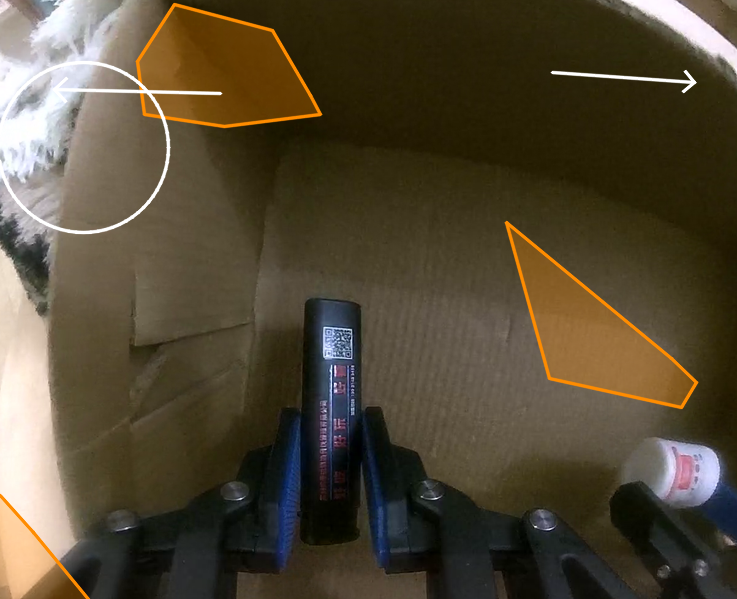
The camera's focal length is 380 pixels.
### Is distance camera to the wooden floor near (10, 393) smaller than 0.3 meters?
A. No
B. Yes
B.

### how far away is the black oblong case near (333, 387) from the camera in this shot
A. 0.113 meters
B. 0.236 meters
A.

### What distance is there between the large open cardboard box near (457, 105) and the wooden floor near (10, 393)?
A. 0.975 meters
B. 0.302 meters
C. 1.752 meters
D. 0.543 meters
B.

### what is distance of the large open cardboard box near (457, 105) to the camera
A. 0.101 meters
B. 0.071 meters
A.

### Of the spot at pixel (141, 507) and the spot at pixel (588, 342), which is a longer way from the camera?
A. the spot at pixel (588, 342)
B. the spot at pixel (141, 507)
A.

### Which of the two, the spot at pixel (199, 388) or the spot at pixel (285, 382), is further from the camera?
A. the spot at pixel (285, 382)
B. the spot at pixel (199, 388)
A.

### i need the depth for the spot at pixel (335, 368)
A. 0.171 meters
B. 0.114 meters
B.

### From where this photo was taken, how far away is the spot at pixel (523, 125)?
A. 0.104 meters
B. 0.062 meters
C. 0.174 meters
A.

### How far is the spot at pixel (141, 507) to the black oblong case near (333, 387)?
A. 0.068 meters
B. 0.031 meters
A.

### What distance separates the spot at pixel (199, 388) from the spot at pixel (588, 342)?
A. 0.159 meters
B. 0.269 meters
A.

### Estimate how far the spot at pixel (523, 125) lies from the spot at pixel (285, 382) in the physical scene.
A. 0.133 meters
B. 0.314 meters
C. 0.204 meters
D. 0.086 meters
A.

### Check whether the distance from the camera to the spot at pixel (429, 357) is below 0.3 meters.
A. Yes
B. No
A.

